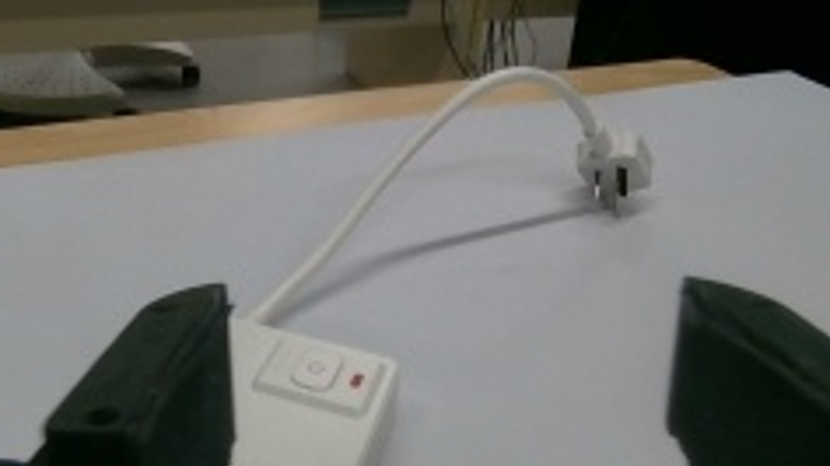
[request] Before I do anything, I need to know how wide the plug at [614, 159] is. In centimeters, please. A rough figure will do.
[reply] about 3cm
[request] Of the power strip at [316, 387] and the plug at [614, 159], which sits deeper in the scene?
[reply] the plug
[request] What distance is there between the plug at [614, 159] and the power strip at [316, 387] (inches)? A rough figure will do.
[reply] about 9in
